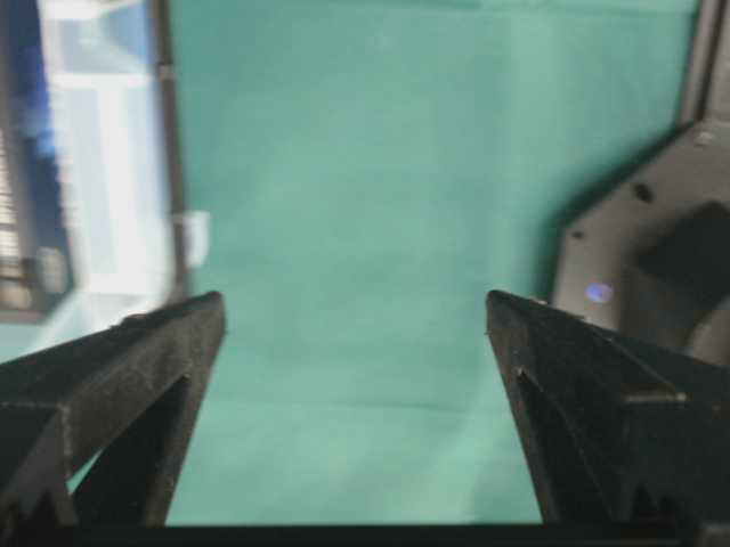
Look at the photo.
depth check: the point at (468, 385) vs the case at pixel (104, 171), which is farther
Looks like the point at (468, 385).
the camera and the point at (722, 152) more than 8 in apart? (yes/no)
Yes
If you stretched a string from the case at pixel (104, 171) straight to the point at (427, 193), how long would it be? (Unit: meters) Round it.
It's about 0.21 m.
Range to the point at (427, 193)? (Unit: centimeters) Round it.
Looks like 41 cm.
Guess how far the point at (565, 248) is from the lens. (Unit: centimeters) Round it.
The depth is 40 cm.
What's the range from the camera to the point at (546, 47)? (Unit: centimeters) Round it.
38 cm from the camera.
